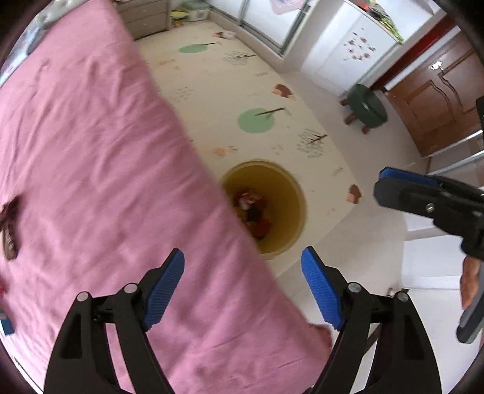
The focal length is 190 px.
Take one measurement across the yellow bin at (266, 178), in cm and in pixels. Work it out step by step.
Actual size ≈ 27.2 cm
Opposite edges: (246, 161), (293, 243)
Size in the image = √((293 - 246)² + (243 - 161)²) = 95 px
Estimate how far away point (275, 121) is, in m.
0.912
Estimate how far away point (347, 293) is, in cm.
6.7
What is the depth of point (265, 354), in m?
0.197
